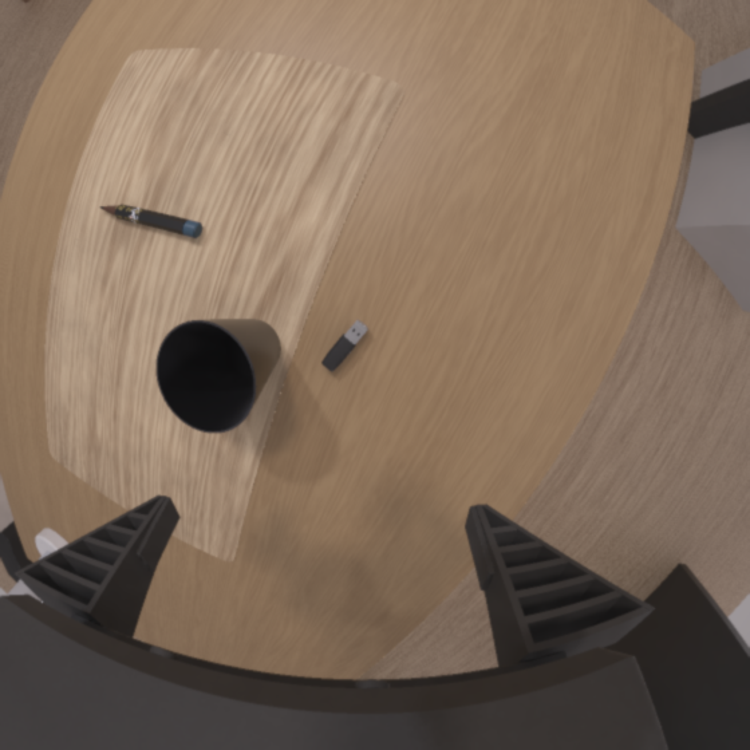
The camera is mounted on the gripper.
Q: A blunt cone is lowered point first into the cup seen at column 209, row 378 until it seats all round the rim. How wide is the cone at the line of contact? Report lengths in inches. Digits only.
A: 2.0
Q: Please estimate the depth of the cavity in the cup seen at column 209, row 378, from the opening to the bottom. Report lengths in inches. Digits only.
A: 2.5
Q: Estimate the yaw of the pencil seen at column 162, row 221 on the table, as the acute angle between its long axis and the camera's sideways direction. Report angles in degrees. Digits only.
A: 20
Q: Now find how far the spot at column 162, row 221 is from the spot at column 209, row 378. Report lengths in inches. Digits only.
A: 4.2
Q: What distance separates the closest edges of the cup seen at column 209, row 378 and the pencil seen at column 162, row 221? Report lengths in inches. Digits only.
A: 2.4
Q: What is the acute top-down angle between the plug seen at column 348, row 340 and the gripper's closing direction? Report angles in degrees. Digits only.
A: 50
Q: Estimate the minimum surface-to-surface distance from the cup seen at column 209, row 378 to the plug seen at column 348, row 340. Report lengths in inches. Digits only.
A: 1.0
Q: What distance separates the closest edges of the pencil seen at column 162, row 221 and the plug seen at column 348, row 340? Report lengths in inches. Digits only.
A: 4.3
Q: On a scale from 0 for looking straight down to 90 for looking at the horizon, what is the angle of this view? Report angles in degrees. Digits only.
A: 17
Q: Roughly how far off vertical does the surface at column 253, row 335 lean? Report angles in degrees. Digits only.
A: 7
